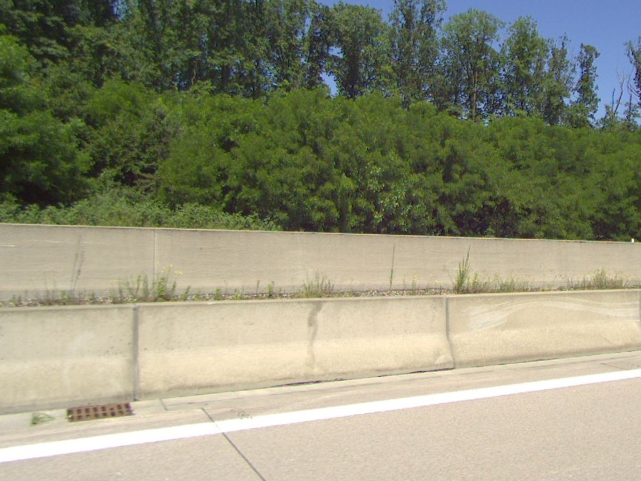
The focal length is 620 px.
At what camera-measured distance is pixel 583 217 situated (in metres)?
38.9

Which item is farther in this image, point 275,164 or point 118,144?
point 118,144

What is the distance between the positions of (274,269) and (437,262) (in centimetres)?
277

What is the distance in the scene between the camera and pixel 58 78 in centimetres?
3789

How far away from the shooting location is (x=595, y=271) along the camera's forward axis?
1127 cm

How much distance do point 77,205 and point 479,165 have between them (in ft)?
72.0

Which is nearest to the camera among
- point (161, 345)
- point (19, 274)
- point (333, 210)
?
point (161, 345)

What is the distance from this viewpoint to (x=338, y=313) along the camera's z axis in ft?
22.6

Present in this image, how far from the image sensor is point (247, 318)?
21.4 feet

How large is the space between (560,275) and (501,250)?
4.71ft

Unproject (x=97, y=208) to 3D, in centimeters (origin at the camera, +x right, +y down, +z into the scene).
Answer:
(-1009, -142, 3036)

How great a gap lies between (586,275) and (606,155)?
38905 millimetres

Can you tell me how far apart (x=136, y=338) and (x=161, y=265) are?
2417 millimetres

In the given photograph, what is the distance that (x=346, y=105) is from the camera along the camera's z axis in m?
33.6

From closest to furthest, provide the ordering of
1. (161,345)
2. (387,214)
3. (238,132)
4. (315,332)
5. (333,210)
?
(161,345)
(315,332)
(333,210)
(387,214)
(238,132)

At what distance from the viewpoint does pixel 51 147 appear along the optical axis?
1231 inches

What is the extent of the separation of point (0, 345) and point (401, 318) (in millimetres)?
3921

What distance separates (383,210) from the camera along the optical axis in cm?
3263

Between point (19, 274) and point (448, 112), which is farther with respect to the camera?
point (448, 112)

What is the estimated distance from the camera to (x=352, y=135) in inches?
1250

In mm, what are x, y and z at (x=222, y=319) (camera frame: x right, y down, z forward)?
(-955, 762, 6417)

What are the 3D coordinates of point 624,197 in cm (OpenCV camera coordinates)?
(2098, -285, 4021)

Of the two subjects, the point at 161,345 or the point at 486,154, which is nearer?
the point at 161,345
